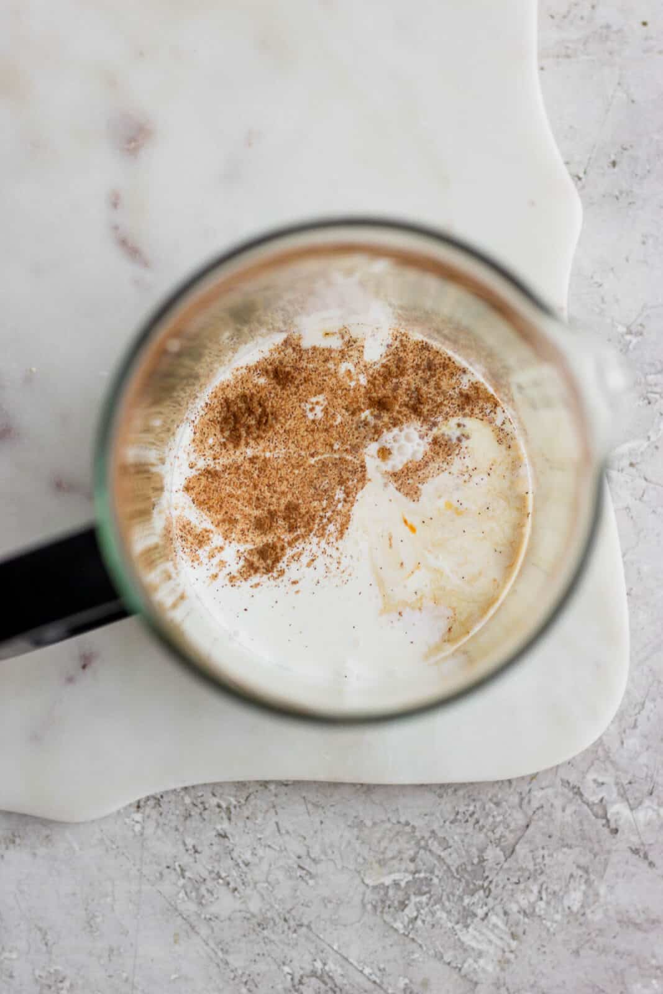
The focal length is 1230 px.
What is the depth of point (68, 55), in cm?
25.8
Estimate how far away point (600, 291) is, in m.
0.27
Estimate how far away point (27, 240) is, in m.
0.26
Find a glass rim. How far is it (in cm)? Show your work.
Position in the image: (124, 558)
Opposite edges: (268, 232), (331, 725)
Apparent span = sqrt((331 - 268)^2 + (725 - 232)^2) = 497 px
Actual span: about 9.0 cm
Distance = focal length * actual span / apparent span = 1230 * 9.0 / 497 = 22.3 cm
